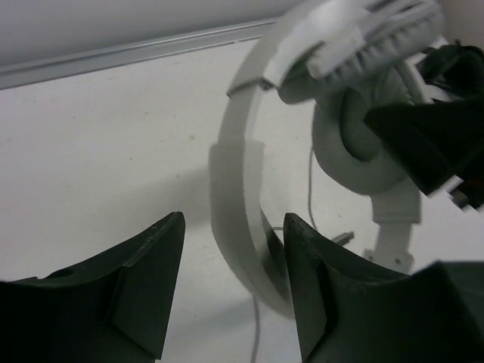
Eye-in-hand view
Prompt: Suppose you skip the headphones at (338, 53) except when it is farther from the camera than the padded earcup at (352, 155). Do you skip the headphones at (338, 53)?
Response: Yes.

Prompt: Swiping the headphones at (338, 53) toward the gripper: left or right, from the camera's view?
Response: Left.

